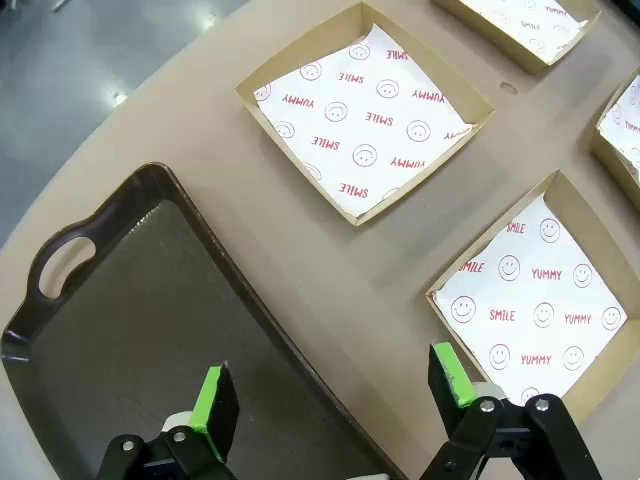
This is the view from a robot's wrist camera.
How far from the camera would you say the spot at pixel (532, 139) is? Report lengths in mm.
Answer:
~241 mm
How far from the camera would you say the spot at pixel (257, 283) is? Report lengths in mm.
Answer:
~254 mm
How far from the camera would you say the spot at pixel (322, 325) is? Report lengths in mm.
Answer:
~243 mm
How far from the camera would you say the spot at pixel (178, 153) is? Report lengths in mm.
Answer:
~281 mm
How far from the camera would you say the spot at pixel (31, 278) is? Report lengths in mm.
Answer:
~262 mm
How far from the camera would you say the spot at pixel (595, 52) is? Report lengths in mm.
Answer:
~243 mm
